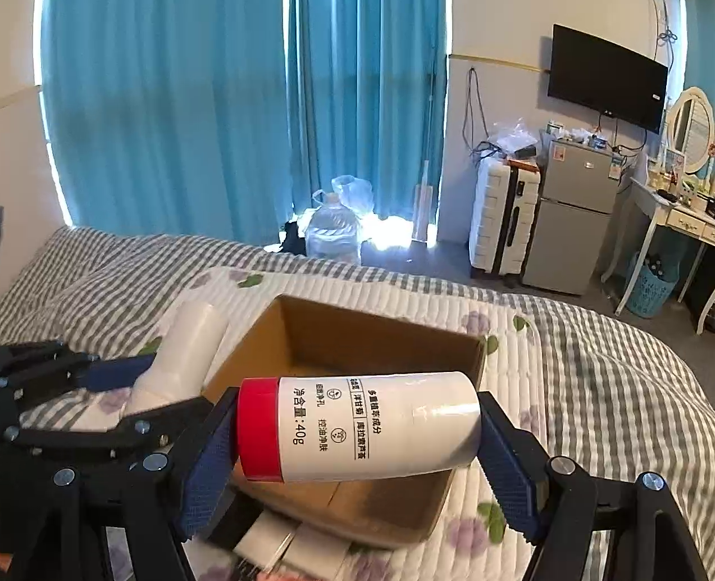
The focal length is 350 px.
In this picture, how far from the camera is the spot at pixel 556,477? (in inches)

2.4 in.

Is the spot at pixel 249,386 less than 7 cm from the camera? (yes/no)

No.

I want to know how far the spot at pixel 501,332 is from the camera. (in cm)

44.4 cm.

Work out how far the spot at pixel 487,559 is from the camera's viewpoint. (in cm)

22.9 cm.

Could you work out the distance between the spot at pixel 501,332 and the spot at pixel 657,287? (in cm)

164.6 cm.

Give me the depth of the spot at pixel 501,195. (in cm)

148.2 cm.

